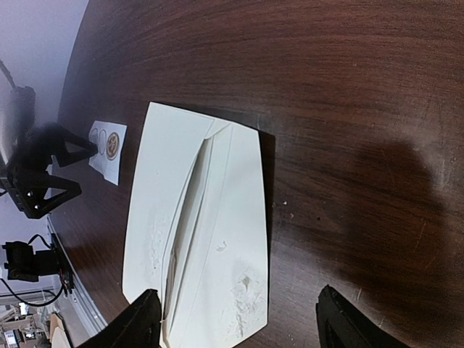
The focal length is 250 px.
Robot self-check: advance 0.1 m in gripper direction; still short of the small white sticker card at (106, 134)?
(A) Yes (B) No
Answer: A
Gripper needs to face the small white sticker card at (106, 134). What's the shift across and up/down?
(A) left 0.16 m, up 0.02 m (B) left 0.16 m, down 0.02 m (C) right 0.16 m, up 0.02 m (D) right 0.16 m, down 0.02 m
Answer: A
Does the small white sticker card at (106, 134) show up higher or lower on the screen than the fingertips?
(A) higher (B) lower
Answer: A
